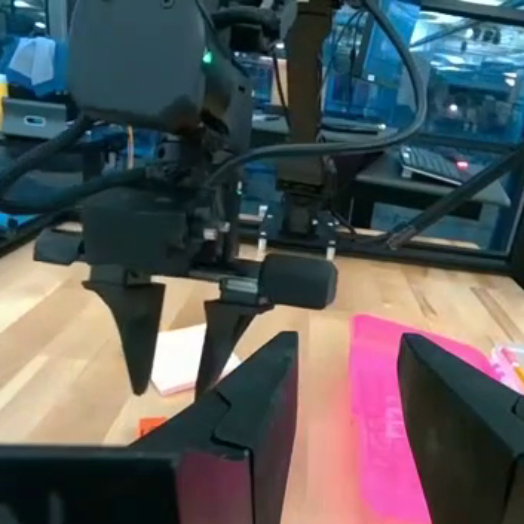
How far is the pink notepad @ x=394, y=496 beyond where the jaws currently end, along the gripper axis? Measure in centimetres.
14.2
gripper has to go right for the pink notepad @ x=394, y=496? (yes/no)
yes
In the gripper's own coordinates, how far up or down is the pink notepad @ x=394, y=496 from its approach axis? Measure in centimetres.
18.4 down
